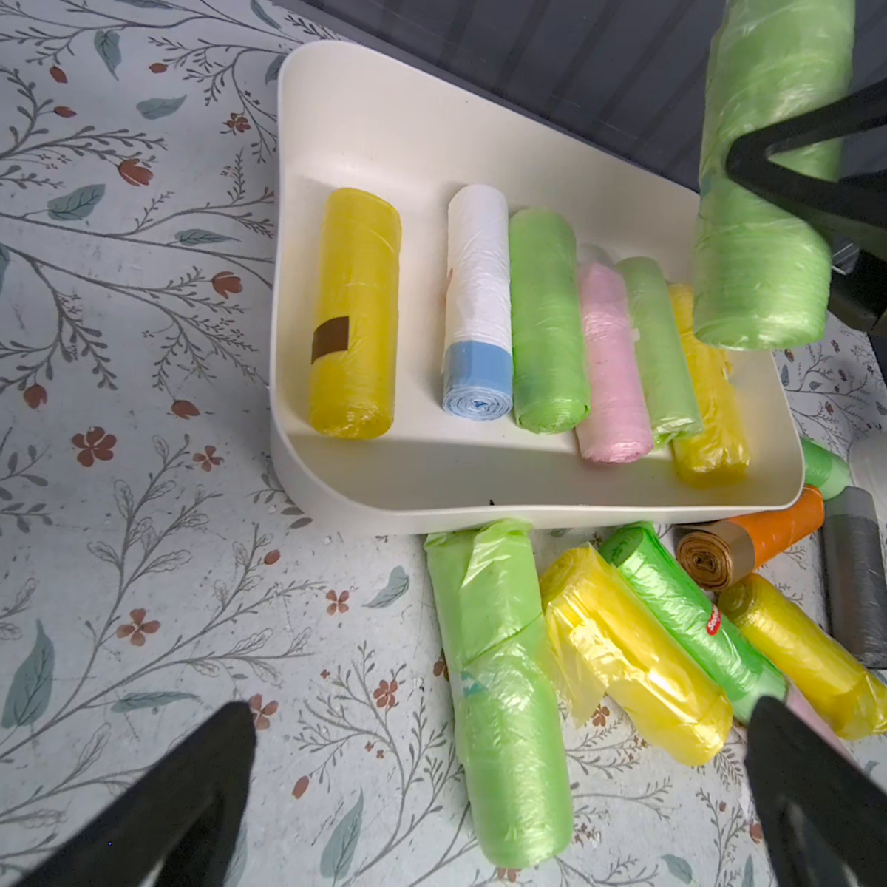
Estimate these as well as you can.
**Quick check: the light green roll at [549, 343] or the pale green trash-bag roll at [480, 562], which is closer to the claw?**
the pale green trash-bag roll

